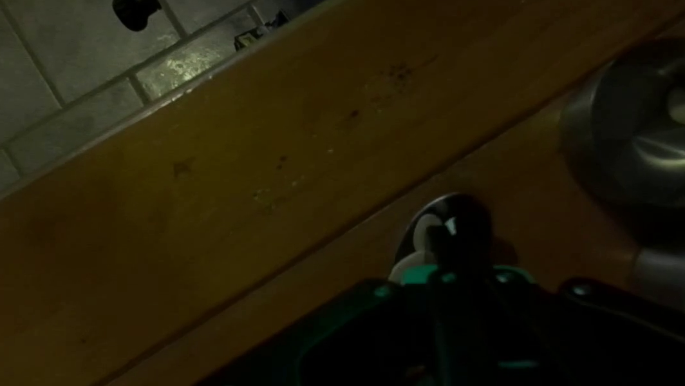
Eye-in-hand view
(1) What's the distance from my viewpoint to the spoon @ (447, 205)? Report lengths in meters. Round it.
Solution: 0.19 m.
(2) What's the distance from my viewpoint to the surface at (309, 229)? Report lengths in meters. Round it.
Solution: 0.19 m.
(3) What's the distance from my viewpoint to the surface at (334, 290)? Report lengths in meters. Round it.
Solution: 0.19 m.
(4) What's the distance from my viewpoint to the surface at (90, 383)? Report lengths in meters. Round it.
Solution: 0.19 m.
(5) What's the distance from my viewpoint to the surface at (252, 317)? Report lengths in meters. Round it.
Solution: 0.19 m.
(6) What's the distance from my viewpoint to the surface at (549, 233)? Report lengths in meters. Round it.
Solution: 0.19 m.
